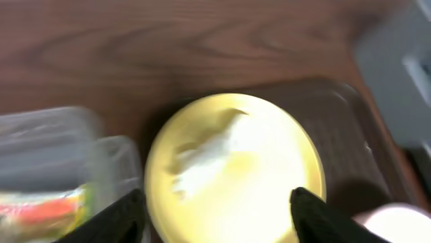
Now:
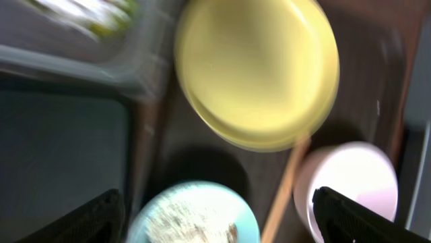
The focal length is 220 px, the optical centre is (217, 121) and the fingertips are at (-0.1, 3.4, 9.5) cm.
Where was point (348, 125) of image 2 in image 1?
[351, 180]
